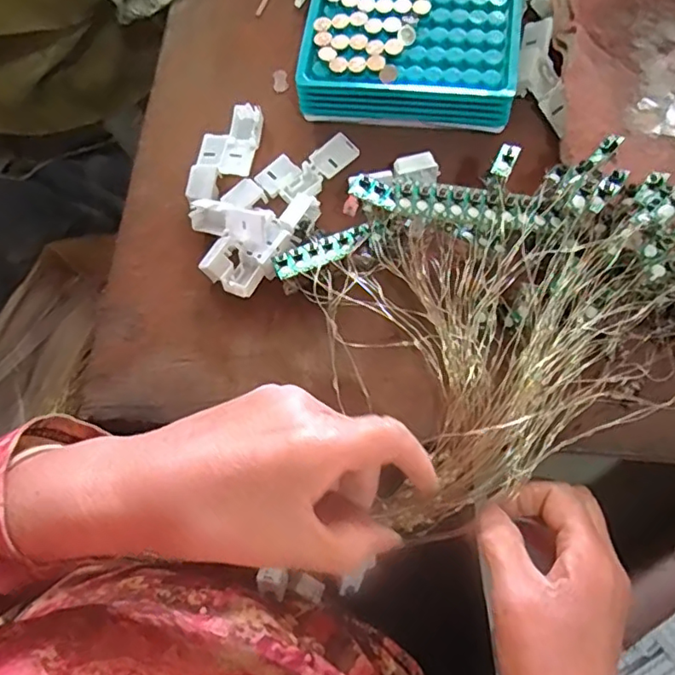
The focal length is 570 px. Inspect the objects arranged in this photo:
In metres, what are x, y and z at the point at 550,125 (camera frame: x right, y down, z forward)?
(0.138, -0.137, 0.366)

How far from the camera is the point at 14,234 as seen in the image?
31.14 inches

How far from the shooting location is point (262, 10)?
1.406ft

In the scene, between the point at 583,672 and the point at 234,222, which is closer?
the point at 583,672

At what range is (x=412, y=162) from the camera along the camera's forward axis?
34.5 cm

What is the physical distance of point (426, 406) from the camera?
309 millimetres

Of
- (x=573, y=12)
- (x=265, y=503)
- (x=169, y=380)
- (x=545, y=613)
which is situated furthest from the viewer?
(x=573, y=12)

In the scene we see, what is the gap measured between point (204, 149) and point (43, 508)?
0.252 m

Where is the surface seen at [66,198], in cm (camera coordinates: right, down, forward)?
(-39.3, -20.2, 82.1)

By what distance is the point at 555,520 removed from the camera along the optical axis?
10.85 inches

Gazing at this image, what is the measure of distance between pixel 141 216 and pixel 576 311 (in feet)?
0.893

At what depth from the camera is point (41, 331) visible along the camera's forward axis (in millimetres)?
835

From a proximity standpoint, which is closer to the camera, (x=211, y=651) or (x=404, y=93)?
(x=211, y=651)

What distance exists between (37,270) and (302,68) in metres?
0.624

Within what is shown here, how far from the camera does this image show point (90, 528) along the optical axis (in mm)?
209

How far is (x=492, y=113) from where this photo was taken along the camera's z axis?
353 mm

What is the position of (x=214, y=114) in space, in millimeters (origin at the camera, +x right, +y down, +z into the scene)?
(-85, -154, 390)

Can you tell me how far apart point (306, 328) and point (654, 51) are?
0.955ft

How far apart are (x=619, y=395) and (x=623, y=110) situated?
18.2 cm

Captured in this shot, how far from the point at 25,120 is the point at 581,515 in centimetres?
59.1

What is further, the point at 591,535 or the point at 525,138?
the point at 525,138

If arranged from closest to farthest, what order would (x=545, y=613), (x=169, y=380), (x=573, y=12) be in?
1. (x=545, y=613)
2. (x=169, y=380)
3. (x=573, y=12)

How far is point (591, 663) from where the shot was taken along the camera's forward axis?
236mm
